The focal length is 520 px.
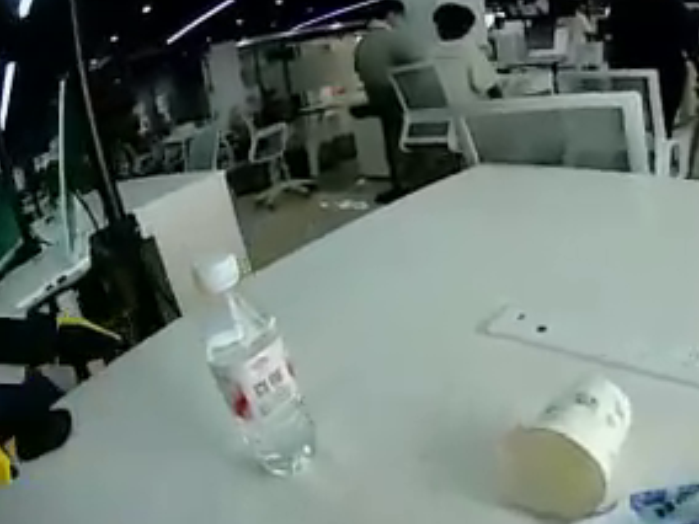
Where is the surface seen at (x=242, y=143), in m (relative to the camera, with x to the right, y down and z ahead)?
(-1.122, -1.167, 5.077)

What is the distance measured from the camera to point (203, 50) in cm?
554.7

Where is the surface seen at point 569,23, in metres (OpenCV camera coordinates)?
(1.549, -1.917, 3.497)

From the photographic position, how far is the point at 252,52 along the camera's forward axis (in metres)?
5.400

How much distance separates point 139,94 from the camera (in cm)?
536.6

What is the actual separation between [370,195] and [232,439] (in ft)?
12.247

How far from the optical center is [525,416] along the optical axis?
388 millimetres

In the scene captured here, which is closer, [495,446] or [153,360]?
[495,446]

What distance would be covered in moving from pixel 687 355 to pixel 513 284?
0.244 metres

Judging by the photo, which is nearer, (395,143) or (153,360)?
(153,360)

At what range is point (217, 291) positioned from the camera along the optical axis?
355 mm

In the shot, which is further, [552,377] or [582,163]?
[582,163]

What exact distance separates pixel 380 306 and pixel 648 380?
1.119 feet

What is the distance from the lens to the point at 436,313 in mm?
587

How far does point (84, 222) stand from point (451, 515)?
815mm

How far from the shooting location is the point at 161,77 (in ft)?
17.877

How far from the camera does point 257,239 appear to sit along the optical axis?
3.825 metres

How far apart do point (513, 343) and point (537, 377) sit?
0.066 metres

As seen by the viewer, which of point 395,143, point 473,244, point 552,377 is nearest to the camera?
point 552,377

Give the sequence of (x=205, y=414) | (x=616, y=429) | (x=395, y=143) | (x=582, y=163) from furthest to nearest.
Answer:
(x=395, y=143), (x=582, y=163), (x=205, y=414), (x=616, y=429)

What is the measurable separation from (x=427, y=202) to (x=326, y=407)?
612mm

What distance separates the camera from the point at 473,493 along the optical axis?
1.092 feet

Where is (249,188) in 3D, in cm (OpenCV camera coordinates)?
(-97.5, -69.8, 488.5)
